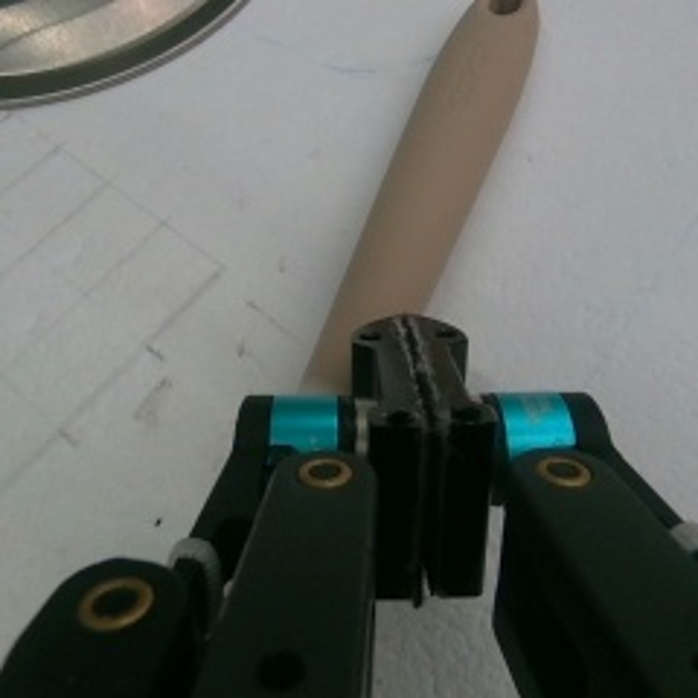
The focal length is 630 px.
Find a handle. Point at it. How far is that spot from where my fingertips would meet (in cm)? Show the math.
Where the fingertips would meet: at (387, 385), depth ≈ 11.2 cm
Handle: at (475, 79), depth ≈ 14.0 cm
Forward = object depth − fingertip depth = 14.0 − 11.2 = 2.8 cm
Right of the fingertips ≈ 2.2 cm
Down from the fingertips ≈ -6.6 cm
Distance = √(forward² + right² + down²) = √(2.8² + 2.2² + (-6.6)²) = 7.5 cm
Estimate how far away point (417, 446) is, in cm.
6.9
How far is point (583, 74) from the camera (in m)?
0.156
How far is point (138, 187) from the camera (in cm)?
15.0
